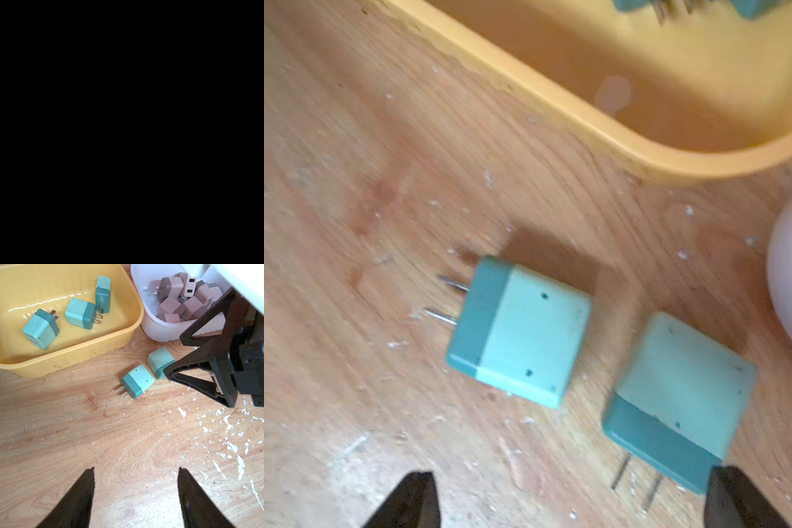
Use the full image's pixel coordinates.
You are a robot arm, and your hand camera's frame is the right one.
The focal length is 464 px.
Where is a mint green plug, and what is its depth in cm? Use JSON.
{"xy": [520, 331], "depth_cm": 16.7}
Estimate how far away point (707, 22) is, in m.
0.20
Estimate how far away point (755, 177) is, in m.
0.20
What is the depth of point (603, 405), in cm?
18.7
